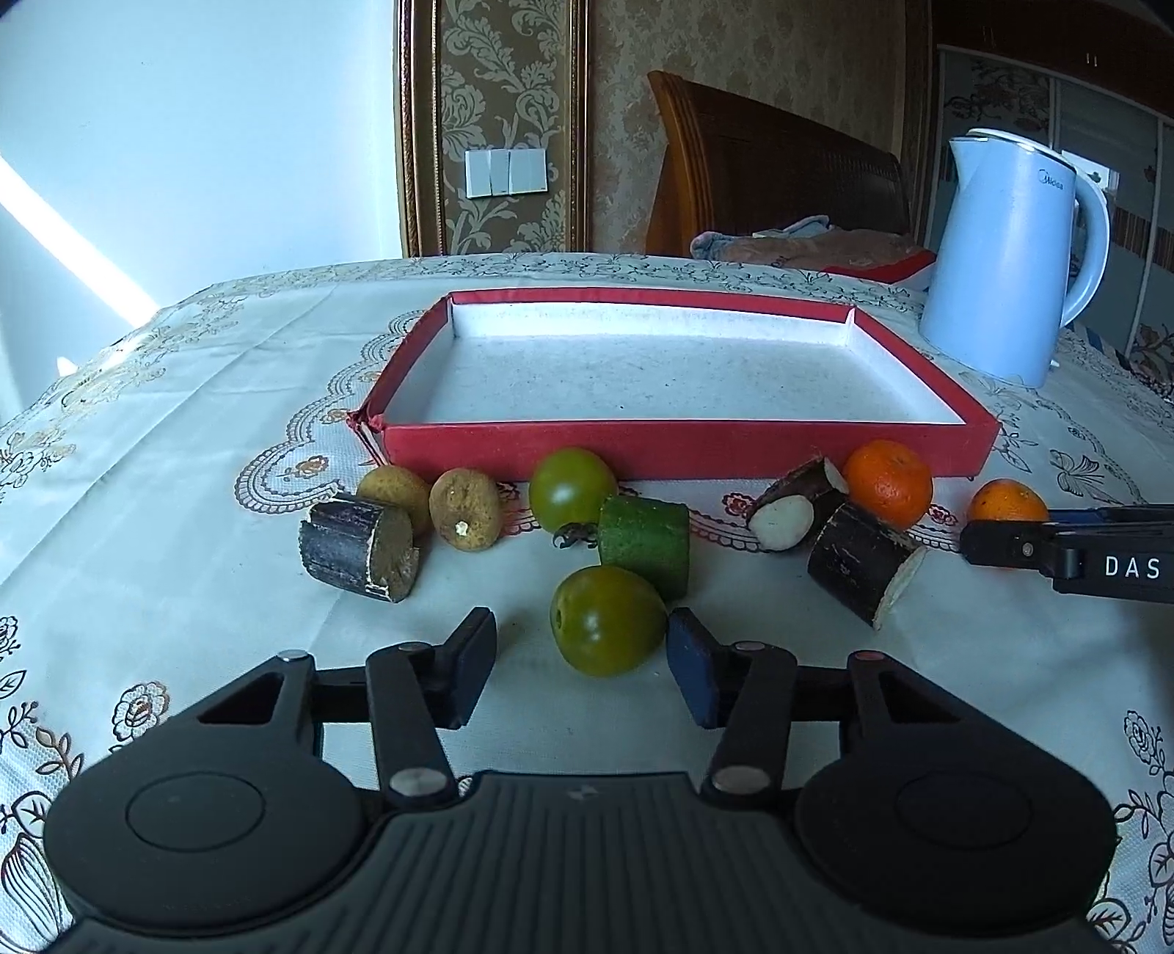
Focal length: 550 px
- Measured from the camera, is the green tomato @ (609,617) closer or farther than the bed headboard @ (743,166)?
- closer
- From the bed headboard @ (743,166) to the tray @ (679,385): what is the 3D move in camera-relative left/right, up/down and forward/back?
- 36.8 centimeters left; 77.9 centimeters down; 89.4 centimeters back
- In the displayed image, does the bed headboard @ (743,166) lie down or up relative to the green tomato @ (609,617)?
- up
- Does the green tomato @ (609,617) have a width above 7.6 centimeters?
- no
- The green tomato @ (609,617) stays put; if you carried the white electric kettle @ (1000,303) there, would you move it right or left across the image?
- left
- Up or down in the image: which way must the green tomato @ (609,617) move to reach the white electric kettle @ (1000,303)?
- up
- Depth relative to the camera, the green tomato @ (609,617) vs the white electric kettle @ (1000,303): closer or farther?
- closer
